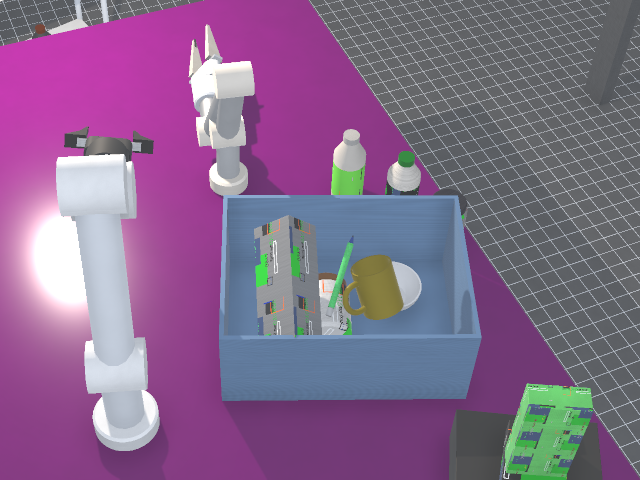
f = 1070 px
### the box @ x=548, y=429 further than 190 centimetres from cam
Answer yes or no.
No.

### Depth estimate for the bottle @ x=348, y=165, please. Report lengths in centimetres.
Around 196 centimetres.

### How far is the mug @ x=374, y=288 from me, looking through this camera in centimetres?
Around 175 centimetres.

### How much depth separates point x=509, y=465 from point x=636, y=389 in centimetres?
Around 106 centimetres.

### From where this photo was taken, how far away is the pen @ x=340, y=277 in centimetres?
Around 177 centimetres.

